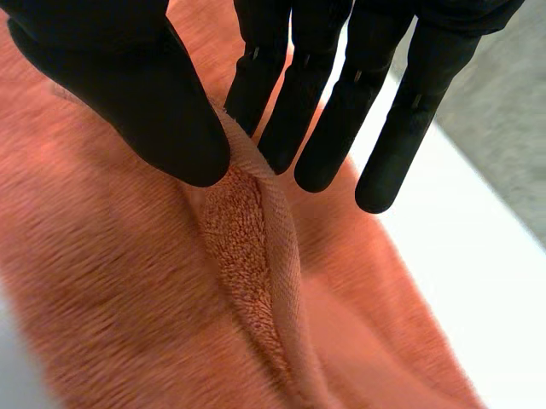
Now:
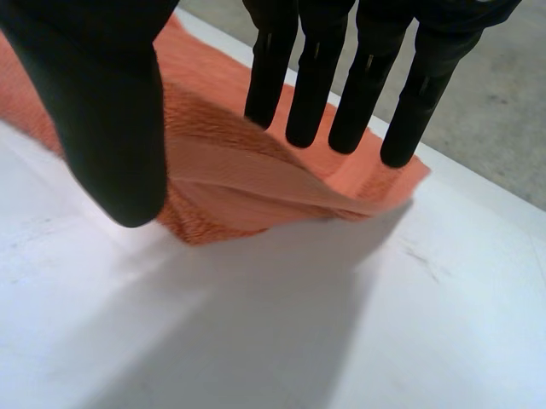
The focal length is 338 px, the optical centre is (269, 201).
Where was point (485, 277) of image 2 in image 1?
out of view
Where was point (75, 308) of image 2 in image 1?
out of view
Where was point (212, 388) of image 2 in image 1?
out of view
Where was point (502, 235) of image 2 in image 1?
out of view
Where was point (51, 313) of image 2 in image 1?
out of view
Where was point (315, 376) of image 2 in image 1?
out of view
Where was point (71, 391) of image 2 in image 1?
out of view
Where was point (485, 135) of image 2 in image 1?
out of view
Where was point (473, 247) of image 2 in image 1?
out of view
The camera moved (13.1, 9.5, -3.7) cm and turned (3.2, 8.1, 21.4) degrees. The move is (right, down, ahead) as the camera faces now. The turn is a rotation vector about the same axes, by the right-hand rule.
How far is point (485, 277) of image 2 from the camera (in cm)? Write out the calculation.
Same point in image 1: out of view, so can't triangulate
Depth ≈ 26.2 cm
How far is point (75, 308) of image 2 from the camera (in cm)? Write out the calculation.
Same point in image 1: out of view, so can't triangulate
Depth ≈ 12.3 cm
